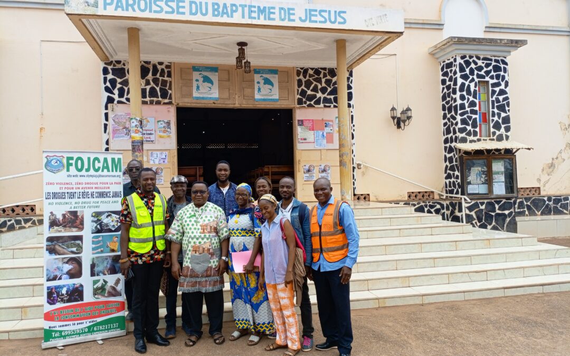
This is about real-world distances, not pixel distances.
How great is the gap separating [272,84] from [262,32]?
1.99 metres

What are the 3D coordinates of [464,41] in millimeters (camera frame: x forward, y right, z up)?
(9156, 4163, 3164)

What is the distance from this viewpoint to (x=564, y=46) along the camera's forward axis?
34.8 ft

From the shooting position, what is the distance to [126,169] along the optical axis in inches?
179

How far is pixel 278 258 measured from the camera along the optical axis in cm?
365

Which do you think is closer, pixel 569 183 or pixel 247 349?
pixel 247 349

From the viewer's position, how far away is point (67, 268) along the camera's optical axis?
400cm

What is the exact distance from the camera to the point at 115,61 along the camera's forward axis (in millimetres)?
7922

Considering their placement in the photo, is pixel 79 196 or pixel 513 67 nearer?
pixel 79 196

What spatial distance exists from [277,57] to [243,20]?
2.30 m

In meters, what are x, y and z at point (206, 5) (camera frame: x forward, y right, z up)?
(5.84, -1.17, 2.57)

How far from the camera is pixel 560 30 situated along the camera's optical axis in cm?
1049

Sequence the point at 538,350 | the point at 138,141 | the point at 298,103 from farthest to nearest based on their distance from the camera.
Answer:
1. the point at 298,103
2. the point at 138,141
3. the point at 538,350

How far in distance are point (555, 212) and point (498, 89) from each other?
3638mm

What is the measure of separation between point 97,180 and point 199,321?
1.83m

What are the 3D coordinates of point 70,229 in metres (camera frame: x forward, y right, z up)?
(4.03, -2.19, -0.53)

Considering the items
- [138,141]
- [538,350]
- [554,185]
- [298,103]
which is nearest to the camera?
[538,350]

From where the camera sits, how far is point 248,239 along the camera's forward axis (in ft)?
12.8

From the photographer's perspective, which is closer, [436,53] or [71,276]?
[71,276]

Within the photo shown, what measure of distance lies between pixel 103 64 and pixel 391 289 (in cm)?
684

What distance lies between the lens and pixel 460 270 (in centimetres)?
578

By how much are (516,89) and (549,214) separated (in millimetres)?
3342

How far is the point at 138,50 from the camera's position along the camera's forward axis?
6309mm
